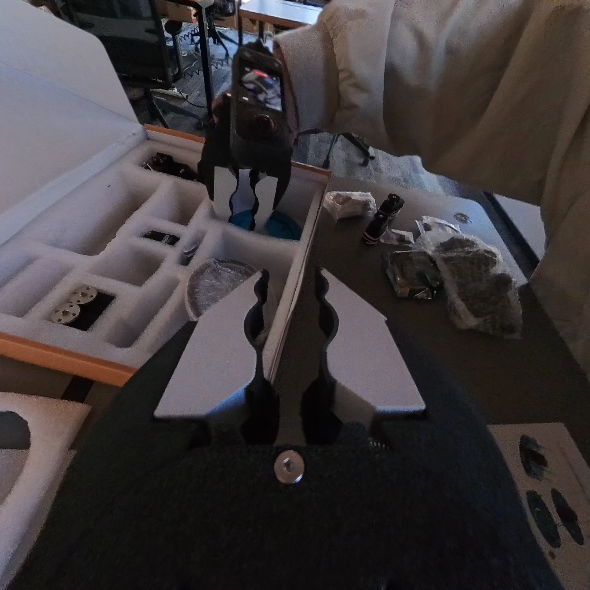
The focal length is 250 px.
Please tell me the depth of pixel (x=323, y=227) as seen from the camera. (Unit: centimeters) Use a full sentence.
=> Pixel (x=323, y=227) sits 42.0 cm from the camera.
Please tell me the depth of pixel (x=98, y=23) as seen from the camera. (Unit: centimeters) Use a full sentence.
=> Pixel (x=98, y=23) sits 137.8 cm from the camera.
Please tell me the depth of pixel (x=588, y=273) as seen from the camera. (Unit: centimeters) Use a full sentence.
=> Pixel (x=588, y=273) sits 31.4 cm from the camera.
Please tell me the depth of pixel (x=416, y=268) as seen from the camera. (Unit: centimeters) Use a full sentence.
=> Pixel (x=416, y=268) sits 35.8 cm from the camera.
